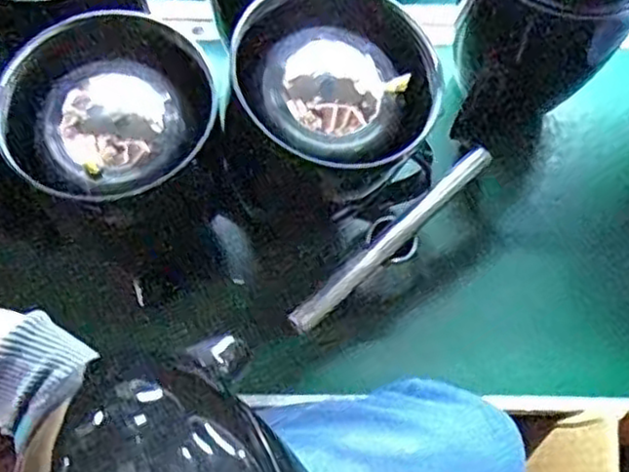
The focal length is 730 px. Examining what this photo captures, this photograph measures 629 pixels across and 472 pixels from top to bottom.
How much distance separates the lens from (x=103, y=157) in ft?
1.483

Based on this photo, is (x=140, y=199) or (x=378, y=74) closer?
(x=378, y=74)

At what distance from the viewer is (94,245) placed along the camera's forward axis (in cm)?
56.0

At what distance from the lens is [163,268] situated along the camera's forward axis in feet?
1.929

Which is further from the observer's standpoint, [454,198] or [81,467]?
[454,198]

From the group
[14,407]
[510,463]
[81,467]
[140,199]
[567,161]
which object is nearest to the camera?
[81,467]

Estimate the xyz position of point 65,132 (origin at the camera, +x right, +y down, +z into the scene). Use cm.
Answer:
(-15.6, -6.5, 45.2)

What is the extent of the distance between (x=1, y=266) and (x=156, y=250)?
0.395 feet

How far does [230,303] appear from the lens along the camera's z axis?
608 millimetres

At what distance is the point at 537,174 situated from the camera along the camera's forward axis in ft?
2.098

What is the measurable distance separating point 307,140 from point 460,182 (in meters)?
0.148

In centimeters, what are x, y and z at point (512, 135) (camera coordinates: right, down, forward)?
(15.5, -7.9, 57.3)

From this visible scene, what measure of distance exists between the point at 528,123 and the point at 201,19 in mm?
317

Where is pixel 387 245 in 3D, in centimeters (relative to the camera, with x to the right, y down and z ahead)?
(5.4, 0.7, 53.9)

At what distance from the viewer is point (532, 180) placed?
2.098 feet

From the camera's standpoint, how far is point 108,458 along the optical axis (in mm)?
304

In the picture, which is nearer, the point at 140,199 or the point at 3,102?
the point at 3,102

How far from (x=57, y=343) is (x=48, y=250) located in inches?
9.25

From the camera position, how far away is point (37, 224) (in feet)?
1.778

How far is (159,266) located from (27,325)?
239mm

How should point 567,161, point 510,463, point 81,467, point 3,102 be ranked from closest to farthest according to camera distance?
point 81,467 → point 3,102 → point 510,463 → point 567,161

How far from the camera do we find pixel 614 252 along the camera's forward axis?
64.0 centimetres

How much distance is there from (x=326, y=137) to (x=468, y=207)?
0.170m
